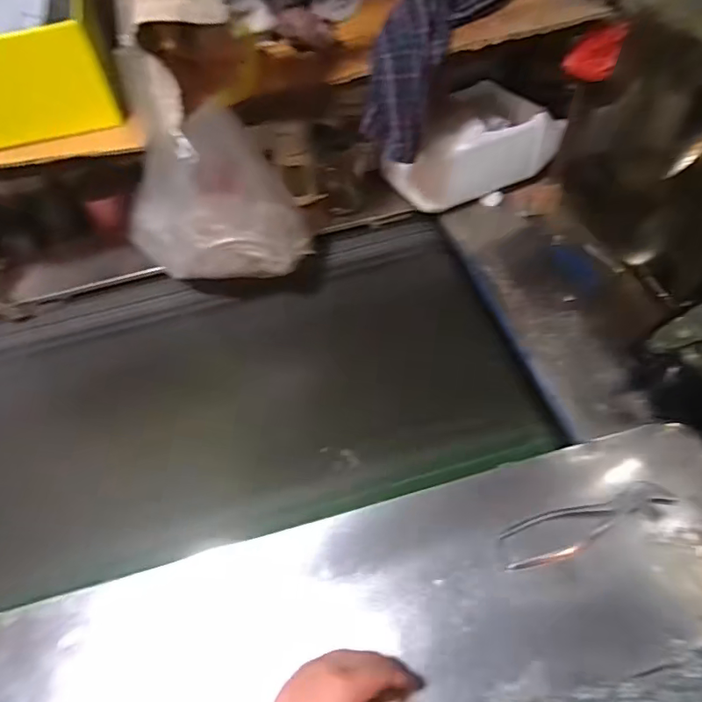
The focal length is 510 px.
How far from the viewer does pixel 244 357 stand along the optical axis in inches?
33.71

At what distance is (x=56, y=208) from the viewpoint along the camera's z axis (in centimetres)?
88.9

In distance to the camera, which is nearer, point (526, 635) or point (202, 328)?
point (526, 635)

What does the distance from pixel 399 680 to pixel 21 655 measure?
374 millimetres

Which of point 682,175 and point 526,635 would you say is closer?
point 526,635

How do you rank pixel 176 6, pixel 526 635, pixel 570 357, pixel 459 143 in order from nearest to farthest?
1. pixel 176 6
2. pixel 526 635
3. pixel 570 357
4. pixel 459 143

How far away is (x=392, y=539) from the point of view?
1.874ft

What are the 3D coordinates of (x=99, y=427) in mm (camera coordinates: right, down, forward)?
(-371, 113, 758)

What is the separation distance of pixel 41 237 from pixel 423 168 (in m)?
0.667

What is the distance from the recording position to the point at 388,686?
433 mm

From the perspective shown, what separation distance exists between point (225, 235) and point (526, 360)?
1.441ft

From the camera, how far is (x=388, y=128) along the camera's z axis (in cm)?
65.8

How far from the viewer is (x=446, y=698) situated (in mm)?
474

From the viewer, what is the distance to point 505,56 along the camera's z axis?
0.907 m

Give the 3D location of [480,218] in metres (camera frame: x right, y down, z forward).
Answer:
(0.217, -0.222, 0.861)

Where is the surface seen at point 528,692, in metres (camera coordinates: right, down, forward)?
(0.160, 0.308, 0.464)

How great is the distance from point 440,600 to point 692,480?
0.310m

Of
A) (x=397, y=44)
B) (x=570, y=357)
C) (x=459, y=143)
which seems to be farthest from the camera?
(x=459, y=143)

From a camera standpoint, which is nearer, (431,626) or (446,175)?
(431,626)

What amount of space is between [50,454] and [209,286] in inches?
13.36

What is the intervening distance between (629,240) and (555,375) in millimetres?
352

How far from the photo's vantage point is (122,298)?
0.839 metres

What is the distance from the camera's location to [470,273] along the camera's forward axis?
2.693ft
